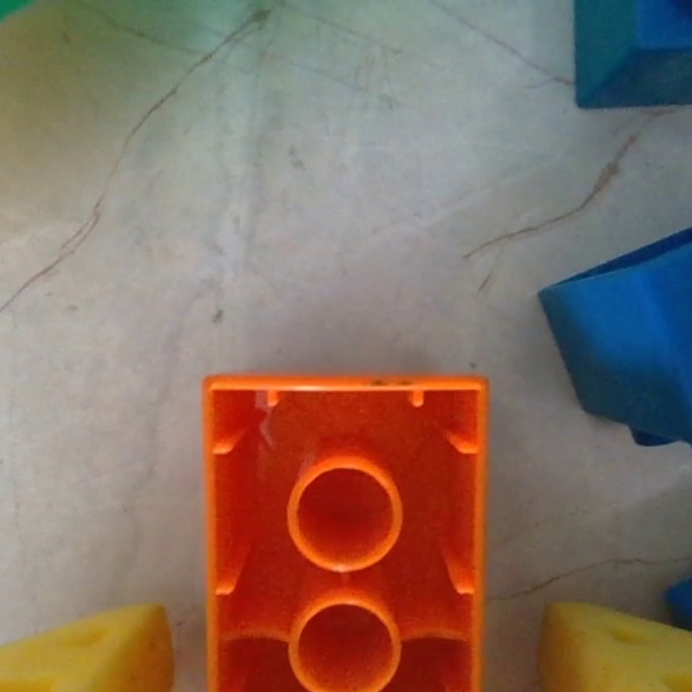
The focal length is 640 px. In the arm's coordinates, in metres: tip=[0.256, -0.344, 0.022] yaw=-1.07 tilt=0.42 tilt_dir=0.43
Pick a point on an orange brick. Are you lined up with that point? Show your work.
Orange brick: pixel (346, 491)
Spot straight below the gripper: (354, 637)
Error right in the picture ≈ -0.001 m
Error up in the picture ≈ 0.022 m
Picture right, in the arm's axes = (cos(yaw), sin(yaw)) = (cos(-1.07), sin(-1.07)) = (0.480, -0.877)
Picture up, in the arm's axes = (-sin(yaw), cos(yaw)) = (0.877, 0.480)
Move = error right × picture right + error up × picture up = -0.001 × (0.480, -0.877) + 0.022 × (0.877, 0.480) = (0.019, 0.011) m
Target = tip + move = (0.256, -0.344) + (0.019, 0.011) = (0.275, -0.333) m
Distance to move = √(0.019² + 0.011²) = 0.022 m
Lined up (within 0.02 m)? 0.022 ≥ 0.02, so no
